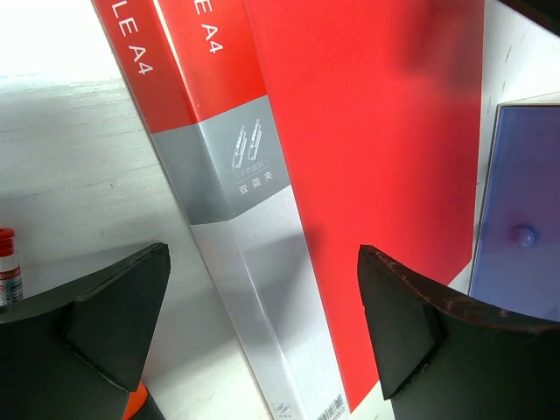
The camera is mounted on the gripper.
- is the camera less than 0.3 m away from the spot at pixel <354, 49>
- yes
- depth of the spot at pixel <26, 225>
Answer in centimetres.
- Approximately 11.9 cm.
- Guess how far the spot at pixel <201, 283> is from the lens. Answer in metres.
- The camera is 0.166 m from the spot at pixel <201, 283>.
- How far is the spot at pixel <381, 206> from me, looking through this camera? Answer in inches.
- Estimated at 7.7 in.
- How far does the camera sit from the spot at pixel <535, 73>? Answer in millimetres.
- Maybe 316 mm.
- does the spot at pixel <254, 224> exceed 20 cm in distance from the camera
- no
